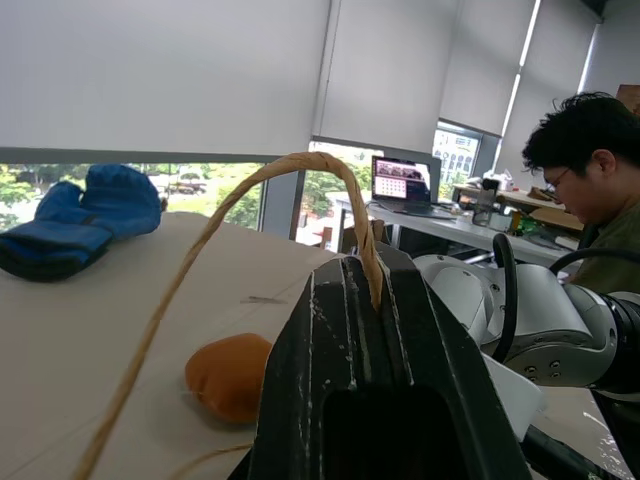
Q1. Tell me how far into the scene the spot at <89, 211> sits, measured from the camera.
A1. 57.7 cm.

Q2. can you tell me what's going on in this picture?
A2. a dark gripper is holding a loop of tan cord over a pale table with a rounded orange object and a blue padded item on it, while a person and a white robot arm are on the right.

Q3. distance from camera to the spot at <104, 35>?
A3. 80.9 cm.

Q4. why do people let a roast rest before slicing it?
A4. resting helps the meat hold onto its juices when you cut it.

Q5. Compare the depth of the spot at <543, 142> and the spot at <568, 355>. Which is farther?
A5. The spot at <543, 142>.

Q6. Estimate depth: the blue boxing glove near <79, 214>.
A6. 55.9 cm.

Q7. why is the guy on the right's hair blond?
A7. it isn't, his hair is black

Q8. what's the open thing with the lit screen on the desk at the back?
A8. a laptop

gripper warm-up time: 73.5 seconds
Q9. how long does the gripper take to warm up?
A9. the gripper takes 73.5 seconds to warm up.

